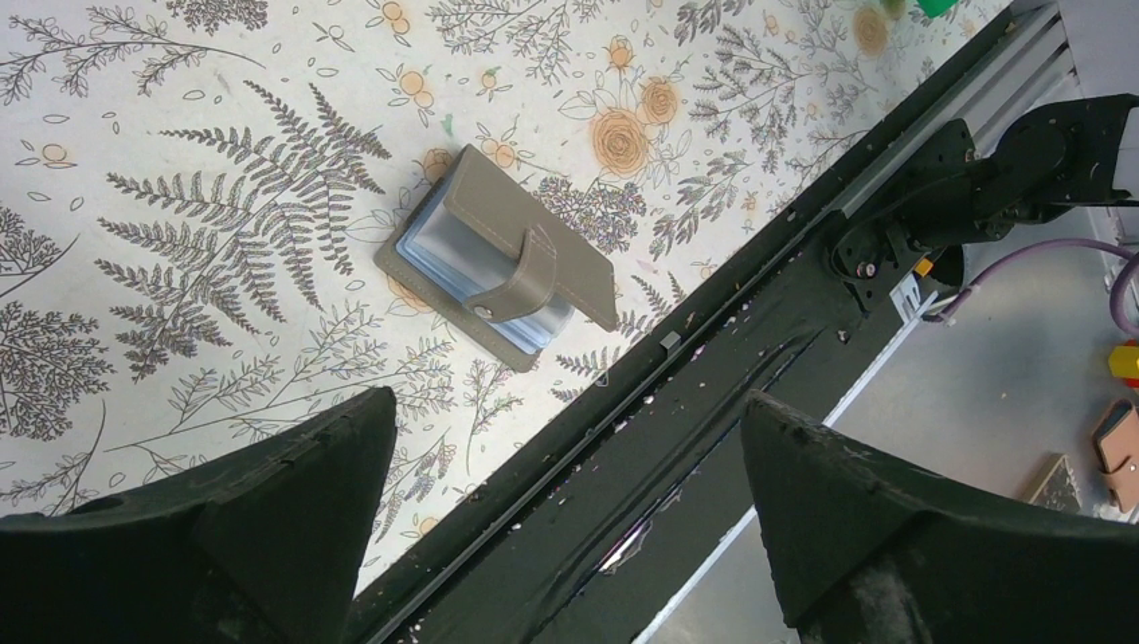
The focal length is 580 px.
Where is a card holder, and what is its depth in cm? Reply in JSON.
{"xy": [480, 254], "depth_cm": 30.1}
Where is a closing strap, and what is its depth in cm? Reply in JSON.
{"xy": [512, 301], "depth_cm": 28.4}
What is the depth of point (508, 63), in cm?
32.3
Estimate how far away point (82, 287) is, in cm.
24.2
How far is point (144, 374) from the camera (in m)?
0.253
